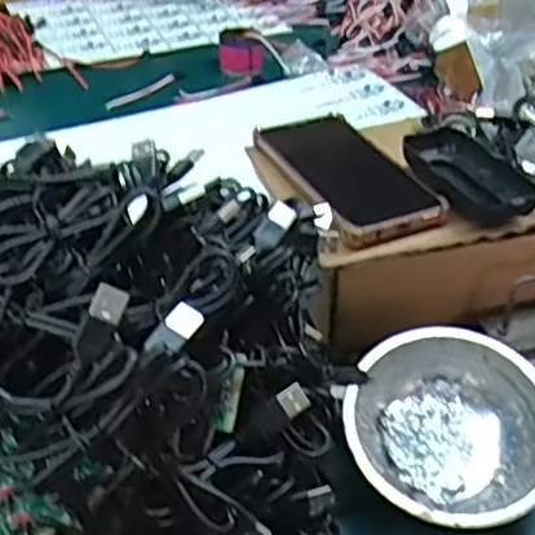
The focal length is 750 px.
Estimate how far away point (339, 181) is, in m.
0.543
